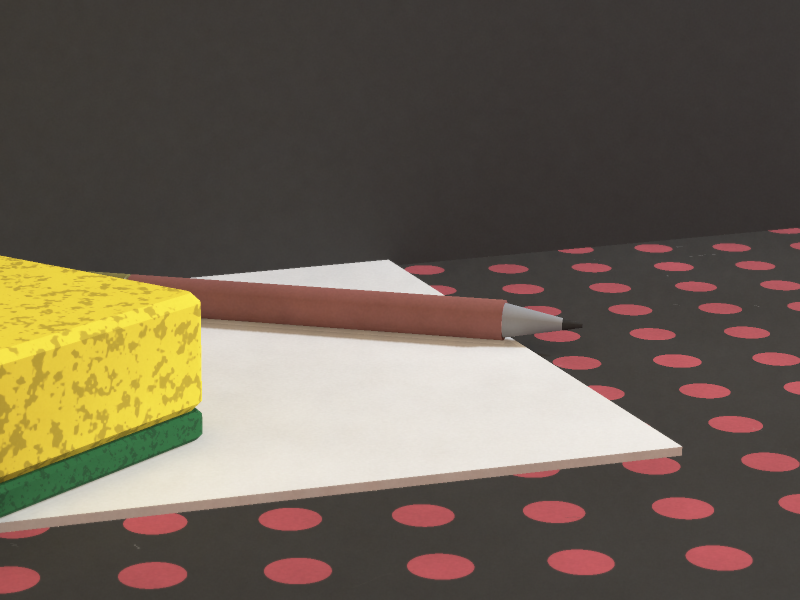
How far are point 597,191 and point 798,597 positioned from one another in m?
0.266

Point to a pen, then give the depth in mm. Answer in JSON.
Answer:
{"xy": [360, 309], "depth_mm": 451}

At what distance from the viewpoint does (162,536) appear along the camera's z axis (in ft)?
1.071

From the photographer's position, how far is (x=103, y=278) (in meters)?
0.376

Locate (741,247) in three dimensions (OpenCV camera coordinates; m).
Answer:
(0.104, -0.016, 0.563)

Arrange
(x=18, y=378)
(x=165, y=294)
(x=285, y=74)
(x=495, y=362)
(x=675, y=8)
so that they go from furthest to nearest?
(x=675, y=8), (x=285, y=74), (x=495, y=362), (x=165, y=294), (x=18, y=378)

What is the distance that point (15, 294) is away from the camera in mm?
363

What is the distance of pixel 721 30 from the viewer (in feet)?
1.846

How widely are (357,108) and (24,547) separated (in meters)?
0.225

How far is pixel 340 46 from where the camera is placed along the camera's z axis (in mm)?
511

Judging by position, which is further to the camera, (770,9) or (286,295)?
(770,9)

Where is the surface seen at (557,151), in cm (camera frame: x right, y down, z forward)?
(4.7, -4.4, 54.8)

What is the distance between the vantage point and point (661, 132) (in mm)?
562

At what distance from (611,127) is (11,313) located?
0.253 meters

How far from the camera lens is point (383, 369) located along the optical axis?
42.3cm

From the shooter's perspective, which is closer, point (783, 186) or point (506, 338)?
point (506, 338)

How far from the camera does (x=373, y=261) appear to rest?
530 millimetres

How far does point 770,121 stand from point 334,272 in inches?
6.13
